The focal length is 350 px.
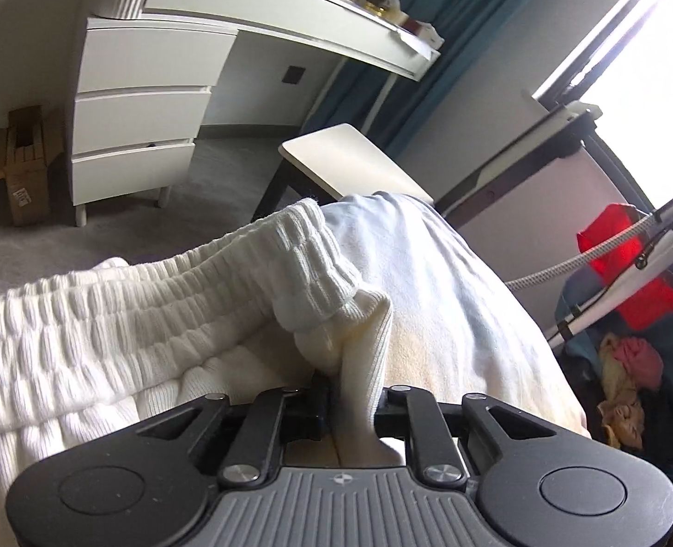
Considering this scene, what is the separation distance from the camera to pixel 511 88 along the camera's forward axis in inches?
43.85

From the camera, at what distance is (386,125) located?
1.375 m

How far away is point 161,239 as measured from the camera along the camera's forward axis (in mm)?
948

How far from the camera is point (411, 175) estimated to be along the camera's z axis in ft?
4.850

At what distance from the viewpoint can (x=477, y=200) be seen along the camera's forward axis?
2.102ft

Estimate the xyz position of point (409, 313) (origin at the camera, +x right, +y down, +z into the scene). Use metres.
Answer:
(0.053, 0.029, 0.245)

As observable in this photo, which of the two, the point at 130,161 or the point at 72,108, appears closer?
the point at 72,108

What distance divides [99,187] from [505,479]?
0.998 meters

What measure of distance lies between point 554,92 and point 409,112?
0.634 m

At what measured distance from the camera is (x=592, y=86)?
949 millimetres

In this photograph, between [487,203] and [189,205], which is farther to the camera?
[189,205]

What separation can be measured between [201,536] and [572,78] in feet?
5.236

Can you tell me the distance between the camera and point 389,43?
0.932 metres

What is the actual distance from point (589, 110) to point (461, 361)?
55.6 cm

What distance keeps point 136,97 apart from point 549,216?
1366 mm

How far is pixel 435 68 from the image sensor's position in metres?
1.172

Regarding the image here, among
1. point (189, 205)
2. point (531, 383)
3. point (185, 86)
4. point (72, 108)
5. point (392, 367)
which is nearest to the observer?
point (392, 367)

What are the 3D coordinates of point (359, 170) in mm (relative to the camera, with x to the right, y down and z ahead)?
(57, -264, 860)

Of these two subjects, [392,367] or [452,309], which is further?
[452,309]

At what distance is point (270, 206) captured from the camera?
2.916 feet

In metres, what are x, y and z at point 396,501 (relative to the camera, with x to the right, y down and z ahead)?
(0.011, 0.040, 0.051)

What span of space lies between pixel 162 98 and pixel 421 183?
1.116 metres

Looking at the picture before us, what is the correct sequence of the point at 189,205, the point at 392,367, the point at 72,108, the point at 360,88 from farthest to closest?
the point at 360,88 → the point at 189,205 → the point at 72,108 → the point at 392,367
